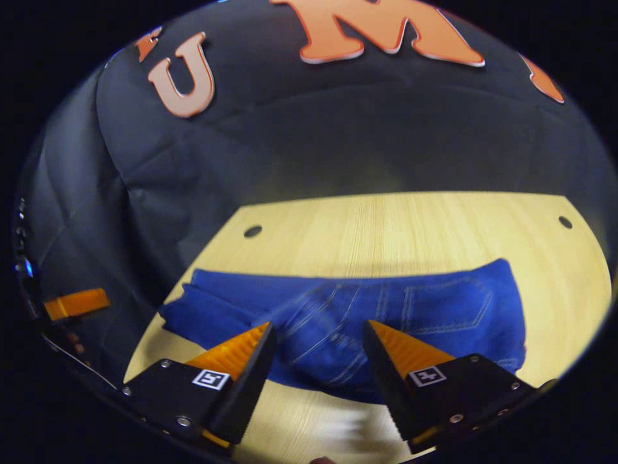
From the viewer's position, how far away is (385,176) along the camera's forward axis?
356 millimetres

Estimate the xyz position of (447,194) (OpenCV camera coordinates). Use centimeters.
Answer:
(28.7, -9.0, 35.9)

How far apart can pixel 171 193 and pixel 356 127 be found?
0.458 meters

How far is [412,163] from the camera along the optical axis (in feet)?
1.044

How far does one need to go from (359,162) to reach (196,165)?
346mm

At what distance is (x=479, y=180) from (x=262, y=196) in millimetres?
471

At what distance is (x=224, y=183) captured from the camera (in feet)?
1.424

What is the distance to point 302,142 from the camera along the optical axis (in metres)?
0.334

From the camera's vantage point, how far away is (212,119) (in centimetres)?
30.9

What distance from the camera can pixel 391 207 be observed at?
1.250 feet

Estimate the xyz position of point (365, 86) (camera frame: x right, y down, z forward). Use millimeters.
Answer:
(81, -245, 226)

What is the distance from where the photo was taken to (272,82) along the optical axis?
24.8 centimetres

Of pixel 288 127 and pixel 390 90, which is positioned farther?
pixel 288 127

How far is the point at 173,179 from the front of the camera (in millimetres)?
410

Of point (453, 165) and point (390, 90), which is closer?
point (390, 90)

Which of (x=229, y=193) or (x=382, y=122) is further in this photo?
(x=229, y=193)

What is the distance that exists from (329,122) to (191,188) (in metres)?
0.355

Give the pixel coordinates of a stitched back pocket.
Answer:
[448, 306]

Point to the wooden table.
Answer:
(383, 225)
